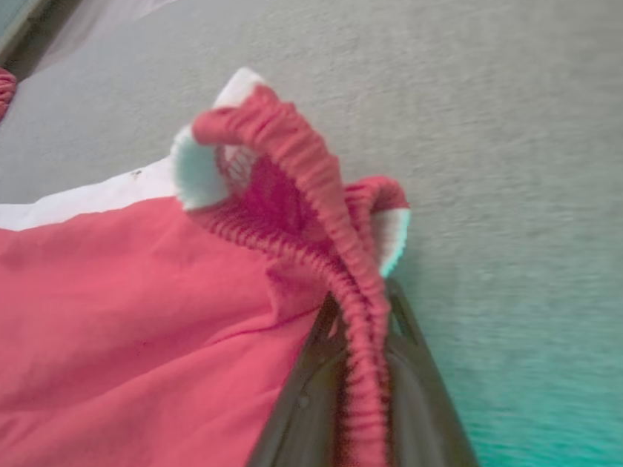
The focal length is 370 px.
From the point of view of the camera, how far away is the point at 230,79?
205 millimetres

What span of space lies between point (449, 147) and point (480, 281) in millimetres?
49

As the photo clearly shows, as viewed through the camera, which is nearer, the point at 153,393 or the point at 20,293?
the point at 153,393

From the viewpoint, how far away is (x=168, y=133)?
0.209 metres

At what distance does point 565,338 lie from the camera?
0.273 ft

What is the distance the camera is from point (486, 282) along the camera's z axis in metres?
0.098

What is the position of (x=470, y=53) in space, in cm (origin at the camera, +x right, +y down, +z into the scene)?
(6.0, -6.8, 13.6)

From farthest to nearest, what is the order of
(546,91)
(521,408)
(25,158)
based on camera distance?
(25,158) > (546,91) > (521,408)

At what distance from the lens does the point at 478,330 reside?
3.70 inches

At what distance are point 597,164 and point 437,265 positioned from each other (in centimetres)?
5.4

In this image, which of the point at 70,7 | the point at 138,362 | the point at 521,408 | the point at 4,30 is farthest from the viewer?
the point at 70,7

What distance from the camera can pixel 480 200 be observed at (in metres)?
0.108

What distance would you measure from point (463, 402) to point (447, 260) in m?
0.040

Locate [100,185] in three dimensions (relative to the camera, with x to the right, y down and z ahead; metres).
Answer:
(-0.115, -0.026, 0.218)

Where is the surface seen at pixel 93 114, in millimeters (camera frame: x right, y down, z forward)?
(-148, -80, 273)

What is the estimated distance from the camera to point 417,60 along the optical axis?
0.146m

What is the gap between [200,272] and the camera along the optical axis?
14.0 cm

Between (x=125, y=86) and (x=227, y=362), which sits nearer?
(x=227, y=362)

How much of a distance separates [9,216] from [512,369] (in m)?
0.304

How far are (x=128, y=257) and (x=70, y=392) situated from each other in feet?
0.188

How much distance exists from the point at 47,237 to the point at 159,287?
0.091m

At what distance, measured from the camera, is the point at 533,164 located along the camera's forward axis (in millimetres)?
105
